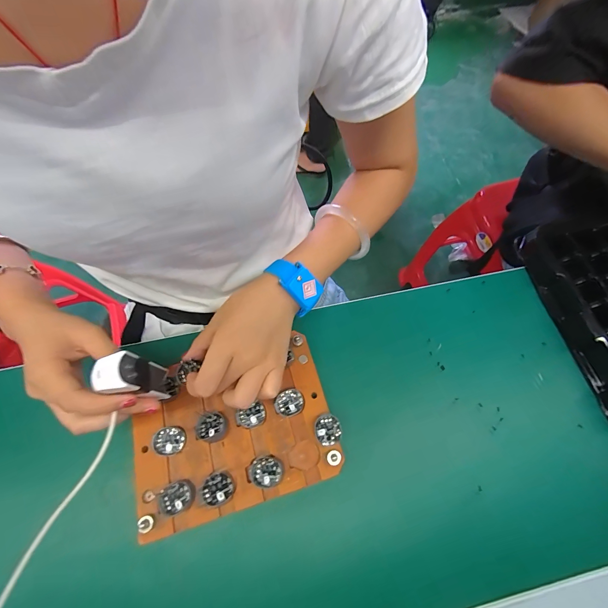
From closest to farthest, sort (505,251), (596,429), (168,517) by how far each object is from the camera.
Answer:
(168,517) < (596,429) < (505,251)

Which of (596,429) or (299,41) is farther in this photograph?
(596,429)

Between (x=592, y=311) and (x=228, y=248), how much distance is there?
398 millimetres

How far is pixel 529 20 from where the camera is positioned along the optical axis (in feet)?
5.339

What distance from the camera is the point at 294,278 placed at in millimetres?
270

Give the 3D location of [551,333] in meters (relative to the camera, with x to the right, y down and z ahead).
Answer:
(0.295, 0.035, 0.357)

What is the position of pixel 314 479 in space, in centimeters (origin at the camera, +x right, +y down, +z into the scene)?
(1.0, 16.4, 28.3)

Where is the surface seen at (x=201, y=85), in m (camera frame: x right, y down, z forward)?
(-0.052, -0.112, 0.156)

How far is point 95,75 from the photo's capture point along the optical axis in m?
0.138

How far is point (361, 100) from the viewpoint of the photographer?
0.676ft

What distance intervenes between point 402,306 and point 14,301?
394 millimetres

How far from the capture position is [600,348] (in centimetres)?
32.1

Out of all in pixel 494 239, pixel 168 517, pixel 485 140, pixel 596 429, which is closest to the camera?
pixel 168 517

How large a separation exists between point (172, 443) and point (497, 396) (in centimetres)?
33.7

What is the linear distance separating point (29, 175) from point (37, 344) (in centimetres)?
15.4

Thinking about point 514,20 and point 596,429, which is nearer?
point 596,429

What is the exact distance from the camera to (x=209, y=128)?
0.169 m

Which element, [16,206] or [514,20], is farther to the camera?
[514,20]

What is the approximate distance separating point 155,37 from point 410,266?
1.046 m

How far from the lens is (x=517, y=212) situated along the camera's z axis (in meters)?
0.629

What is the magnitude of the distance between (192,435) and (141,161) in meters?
0.245

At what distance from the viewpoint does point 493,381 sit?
329mm

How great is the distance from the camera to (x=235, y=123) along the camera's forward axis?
17.0cm
